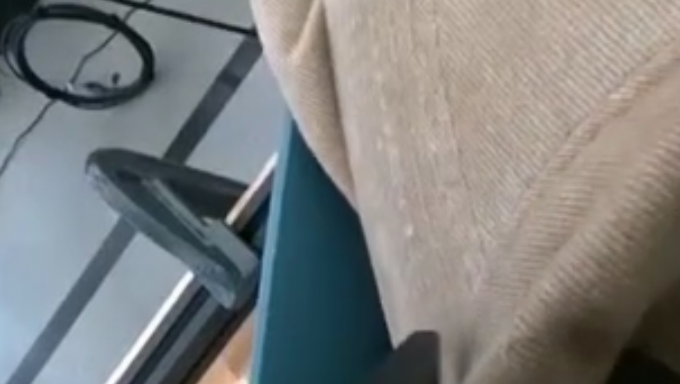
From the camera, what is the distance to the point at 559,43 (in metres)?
0.09

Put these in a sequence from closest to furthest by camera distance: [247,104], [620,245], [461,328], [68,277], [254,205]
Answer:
[620,245], [461,328], [254,205], [247,104], [68,277]

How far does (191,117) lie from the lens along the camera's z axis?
160.6cm

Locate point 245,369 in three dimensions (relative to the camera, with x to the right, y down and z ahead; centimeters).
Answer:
(-3.7, 7.2, 29.9)

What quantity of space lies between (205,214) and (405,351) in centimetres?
21.4

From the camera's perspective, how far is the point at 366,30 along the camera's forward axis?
0.13 m

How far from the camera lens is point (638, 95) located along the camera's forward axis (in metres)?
0.08

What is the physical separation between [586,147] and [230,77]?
4.961 ft

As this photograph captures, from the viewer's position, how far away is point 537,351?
0.250 ft

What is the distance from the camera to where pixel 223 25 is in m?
1.59

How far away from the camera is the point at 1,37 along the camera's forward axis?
1.95 m

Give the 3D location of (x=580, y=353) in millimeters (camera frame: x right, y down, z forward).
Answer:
(26, 18, 75)

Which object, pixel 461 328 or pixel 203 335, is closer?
pixel 461 328

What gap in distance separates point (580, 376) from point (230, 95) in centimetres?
150.0

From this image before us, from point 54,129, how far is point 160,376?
172.3 cm

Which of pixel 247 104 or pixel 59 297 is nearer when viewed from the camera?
pixel 247 104

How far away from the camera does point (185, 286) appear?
31.3 centimetres

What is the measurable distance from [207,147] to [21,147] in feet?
2.27

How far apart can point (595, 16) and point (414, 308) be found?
0.166ft

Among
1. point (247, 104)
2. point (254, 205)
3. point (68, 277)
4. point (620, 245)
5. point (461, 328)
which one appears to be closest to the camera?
point (620, 245)

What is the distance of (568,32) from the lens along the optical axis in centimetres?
9.1

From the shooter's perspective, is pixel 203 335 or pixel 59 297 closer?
pixel 203 335

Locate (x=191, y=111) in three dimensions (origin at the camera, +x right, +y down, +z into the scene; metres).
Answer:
(-0.304, -0.167, 1.611)
